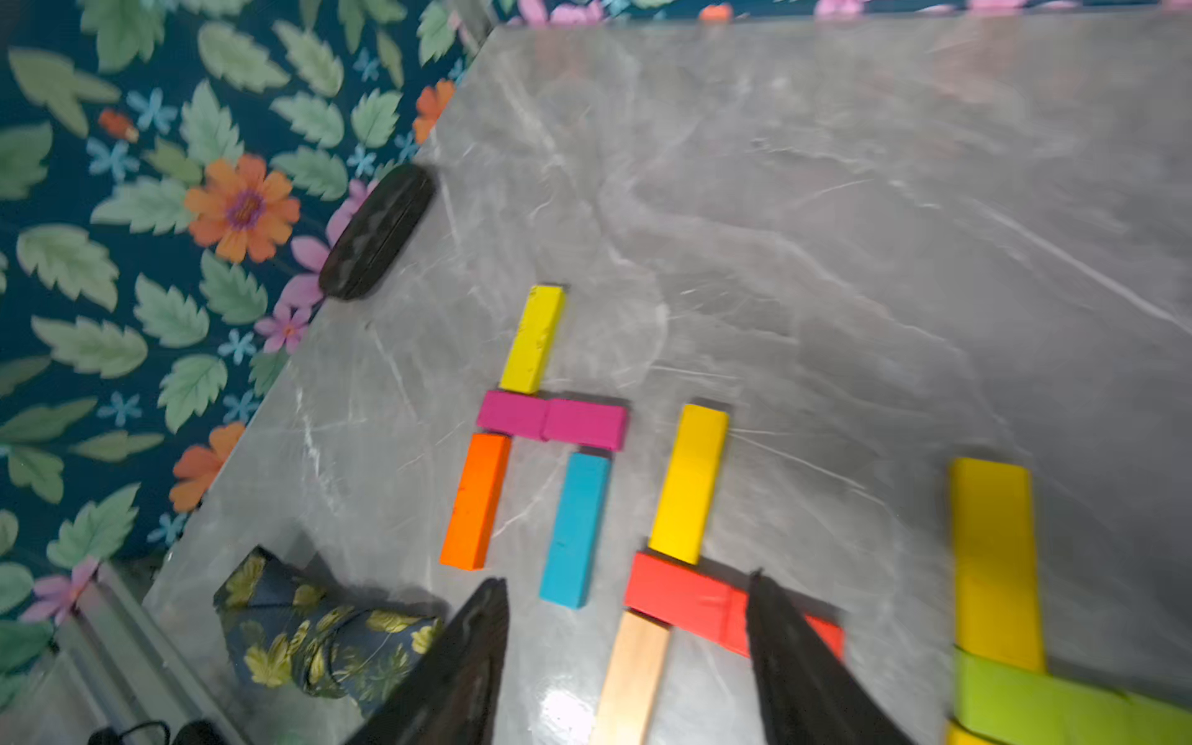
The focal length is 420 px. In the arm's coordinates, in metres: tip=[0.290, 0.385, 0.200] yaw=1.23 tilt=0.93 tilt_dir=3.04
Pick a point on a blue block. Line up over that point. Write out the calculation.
Blue block: at (581, 503)
Spot straight below the gripper: (702, 584)
Error right in the image: about -0.077 m
Error up in the image: about 0.045 m
Image right, in the arm's axes = (cos(yaw), sin(yaw)) = (cos(1.23), sin(1.23)) = (0.334, 0.942)
Image up, in the arm's axes = (-sin(yaw), cos(yaw)) = (-0.942, 0.334)
Move = error right * image right + error up * image up = -0.077 * (0.334, 0.942) + 0.045 * (-0.942, 0.334) = (-0.068, -0.058) m
New position = tip + move = (0.290, 0.385) + (-0.068, -0.058) = (0.222, 0.327) m
Distance to move = sqrt((-0.068)^2 + (-0.058)^2) = 0.089 m
Lined up before moving (within 0.02 m)? 0.089 >= 0.02, so no
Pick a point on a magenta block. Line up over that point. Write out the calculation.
Magenta block: at (581, 423)
Spot straight below the gripper: (702, 584)
Error right in the image: about -0.078 m
Error up in the image: about 0.098 m
Image right, in the arm's axes = (cos(yaw), sin(yaw)) = (cos(1.23), sin(1.23)) = (0.334, 0.942)
Image up, in the arm's axes = (-sin(yaw), cos(yaw)) = (-0.942, 0.334)
Move = error right * image right + error up * image up = -0.078 * (0.334, 0.942) + 0.098 * (-0.942, 0.334) = (-0.118, -0.041) m
New position = tip + move = (0.290, 0.385) + (-0.118, -0.041) = (0.172, 0.344) m
Distance to move = sqrt((-0.118)^2 + (-0.041)^2) = 0.125 m
Lined up before moving (within 0.02 m)? 0.125 >= 0.02, so no
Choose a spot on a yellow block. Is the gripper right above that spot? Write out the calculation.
Yellow block: at (544, 303)
Spot straight below the gripper: (702, 584)
Error right in the image: about -0.114 m
Error up in the image: about 0.197 m
Image right, in the arm's axes = (cos(yaw), sin(yaw)) = (cos(1.23), sin(1.23)) = (0.334, 0.942)
Image up, in the arm's axes = (-sin(yaw), cos(yaw)) = (-0.942, 0.334)
Move = error right * image right + error up * image up = -0.114 * (0.334, 0.942) + 0.197 * (-0.942, 0.334) = (-0.224, -0.042) m
New position = tip + move = (0.290, 0.385) + (-0.224, -0.042) = (0.066, 0.343) m
Distance to move = sqrt((-0.224)^2 + (-0.042)^2) = 0.228 m
Lined up (within 0.02 m)? 0.228 >= 0.02, so no
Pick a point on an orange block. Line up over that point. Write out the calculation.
Orange block: at (469, 531)
Spot straight below the gripper: (702, 584)
Error right in the image: about -0.163 m
Error up in the image: about 0.029 m
Image right, in the arm's axes = (cos(yaw), sin(yaw)) = (cos(1.23), sin(1.23)) = (0.334, 0.942)
Image up, in the arm's axes = (-sin(yaw), cos(yaw)) = (-0.942, 0.334)
Move = error right * image right + error up * image up = -0.163 * (0.334, 0.942) + 0.029 * (-0.942, 0.334) = (-0.082, -0.144) m
New position = tip + move = (0.290, 0.385) + (-0.082, -0.144) = (0.208, 0.241) m
Distance to move = sqrt((-0.082)^2 + (-0.144)^2) = 0.166 m
Lined up before moving (within 0.02 m)? 0.166 >= 0.02, so no
